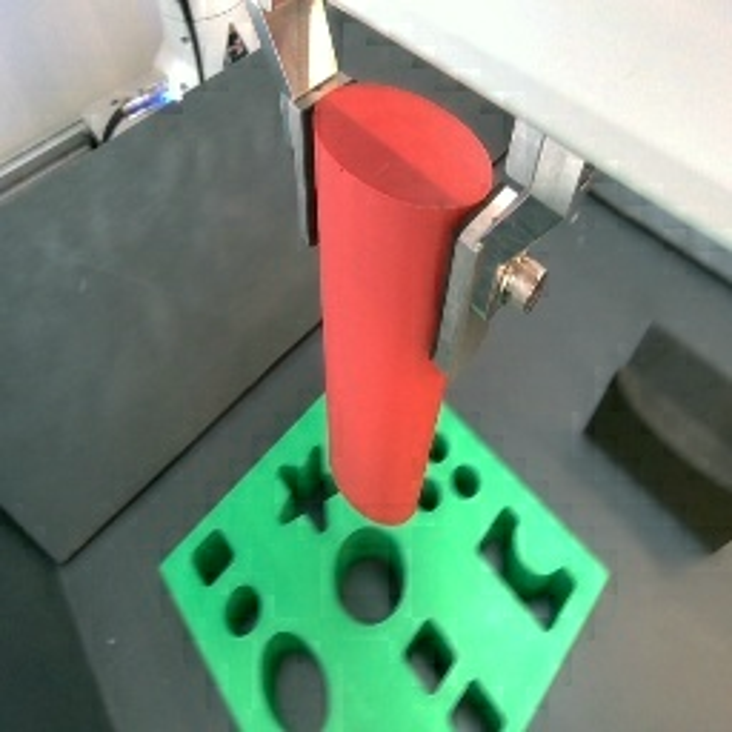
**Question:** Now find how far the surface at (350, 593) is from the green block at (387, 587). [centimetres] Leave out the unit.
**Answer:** 3.0

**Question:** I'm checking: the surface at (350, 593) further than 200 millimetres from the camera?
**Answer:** Yes

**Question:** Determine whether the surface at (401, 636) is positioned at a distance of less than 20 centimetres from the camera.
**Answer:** No

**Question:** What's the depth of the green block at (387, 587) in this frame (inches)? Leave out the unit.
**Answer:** 14.2

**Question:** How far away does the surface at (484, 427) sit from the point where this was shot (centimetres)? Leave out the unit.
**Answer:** 42.4

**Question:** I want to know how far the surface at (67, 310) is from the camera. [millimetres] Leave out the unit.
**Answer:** 371

